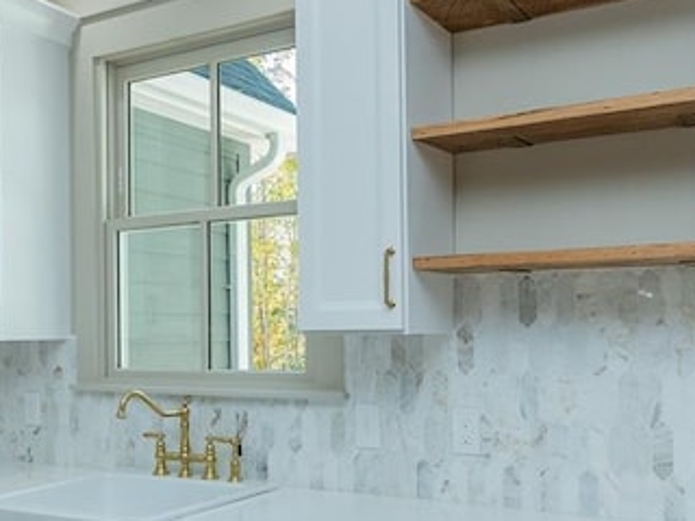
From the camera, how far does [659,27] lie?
214 cm

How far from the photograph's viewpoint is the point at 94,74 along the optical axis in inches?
124

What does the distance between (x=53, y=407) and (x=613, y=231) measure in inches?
79.6

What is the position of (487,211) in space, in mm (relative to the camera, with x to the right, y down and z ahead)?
(365, -126, 2331)

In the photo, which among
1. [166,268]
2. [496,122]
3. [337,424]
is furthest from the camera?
[166,268]

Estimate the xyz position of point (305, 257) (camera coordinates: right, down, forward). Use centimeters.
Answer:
(-11, -1, 224)

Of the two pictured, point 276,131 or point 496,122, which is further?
point 276,131

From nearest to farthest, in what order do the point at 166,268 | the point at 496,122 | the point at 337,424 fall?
the point at 496,122
the point at 337,424
the point at 166,268

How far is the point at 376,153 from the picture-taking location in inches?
84.6

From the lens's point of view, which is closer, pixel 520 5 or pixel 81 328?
pixel 520 5

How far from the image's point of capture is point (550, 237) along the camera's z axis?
2241 millimetres

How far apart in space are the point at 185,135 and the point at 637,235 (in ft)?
5.14

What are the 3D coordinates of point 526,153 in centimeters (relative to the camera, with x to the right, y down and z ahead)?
(46, -27, 229)

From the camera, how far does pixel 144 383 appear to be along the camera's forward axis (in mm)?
2935

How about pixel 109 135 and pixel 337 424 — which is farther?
pixel 109 135

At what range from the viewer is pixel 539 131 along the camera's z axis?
2.06m

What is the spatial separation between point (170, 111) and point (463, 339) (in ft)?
4.51

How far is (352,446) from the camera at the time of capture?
8.20 feet

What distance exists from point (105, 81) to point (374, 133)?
1.39 meters

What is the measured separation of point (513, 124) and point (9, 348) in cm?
211

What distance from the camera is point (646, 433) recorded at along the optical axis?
2095mm

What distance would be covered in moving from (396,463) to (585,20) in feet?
4.10

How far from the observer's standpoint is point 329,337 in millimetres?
2575
